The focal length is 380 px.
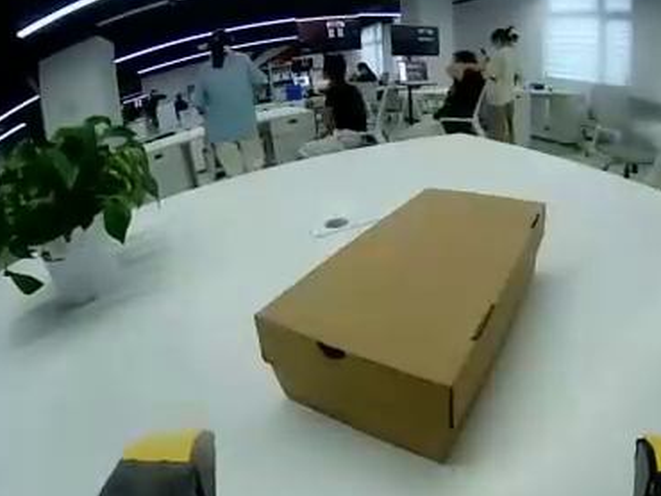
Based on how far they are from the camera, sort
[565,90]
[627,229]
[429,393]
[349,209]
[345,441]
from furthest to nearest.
1. [565,90]
2. [349,209]
3. [627,229]
4. [345,441]
5. [429,393]

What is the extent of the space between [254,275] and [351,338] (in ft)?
1.05

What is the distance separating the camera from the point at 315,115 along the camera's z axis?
10.177 ft

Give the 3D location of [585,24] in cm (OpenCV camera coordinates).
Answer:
(302.4, -301.6, 338.9)

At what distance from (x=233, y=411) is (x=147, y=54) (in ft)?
22.27

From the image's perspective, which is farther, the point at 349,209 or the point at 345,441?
the point at 349,209

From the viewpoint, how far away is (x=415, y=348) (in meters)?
0.21

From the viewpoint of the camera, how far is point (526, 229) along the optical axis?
32.6 centimetres

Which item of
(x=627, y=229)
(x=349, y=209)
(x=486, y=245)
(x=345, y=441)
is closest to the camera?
(x=345, y=441)

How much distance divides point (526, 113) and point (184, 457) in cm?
435.4

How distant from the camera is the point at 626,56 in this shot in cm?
300.5

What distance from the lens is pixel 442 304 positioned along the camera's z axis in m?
0.25

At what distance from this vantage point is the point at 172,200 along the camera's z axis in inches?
40.13

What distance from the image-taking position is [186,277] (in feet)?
1.85

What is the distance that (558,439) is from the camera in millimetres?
212

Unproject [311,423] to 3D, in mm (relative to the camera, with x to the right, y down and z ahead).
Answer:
(-21, 141, 283)

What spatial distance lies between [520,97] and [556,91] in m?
0.70

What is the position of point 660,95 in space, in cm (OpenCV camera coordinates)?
(351.2, -183.7, 273.6)

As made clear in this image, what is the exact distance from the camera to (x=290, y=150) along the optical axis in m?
3.15

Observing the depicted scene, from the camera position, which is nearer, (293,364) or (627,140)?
(293,364)

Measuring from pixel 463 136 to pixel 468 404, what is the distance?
118.3 centimetres

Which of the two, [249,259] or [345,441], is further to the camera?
[249,259]

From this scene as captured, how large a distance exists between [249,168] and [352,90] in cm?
100.0
